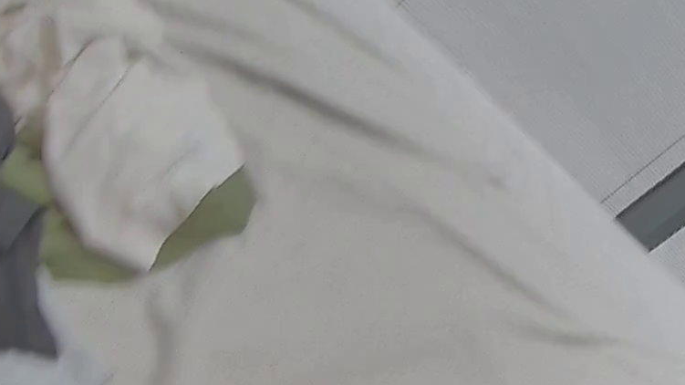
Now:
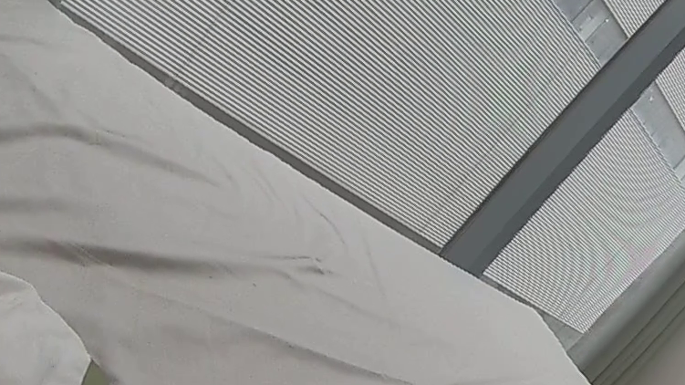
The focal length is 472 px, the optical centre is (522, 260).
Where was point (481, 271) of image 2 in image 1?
[648, 250]
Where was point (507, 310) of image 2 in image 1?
[673, 292]
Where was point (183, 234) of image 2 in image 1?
[371, 105]
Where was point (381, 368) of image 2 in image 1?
[546, 294]
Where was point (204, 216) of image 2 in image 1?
[395, 99]
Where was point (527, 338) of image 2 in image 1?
out of view
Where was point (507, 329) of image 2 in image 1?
[670, 309]
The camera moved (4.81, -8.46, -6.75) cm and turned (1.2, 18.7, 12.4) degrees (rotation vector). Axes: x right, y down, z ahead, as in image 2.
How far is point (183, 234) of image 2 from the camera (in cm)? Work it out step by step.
In image 1: (371, 105)
Lens distortion: too large to triangulate
Depth ≈ 53.0 cm
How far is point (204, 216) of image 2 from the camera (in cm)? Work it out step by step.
In image 1: (395, 99)
Lens distortion: too large to triangulate
Depth ≈ 60.0 cm
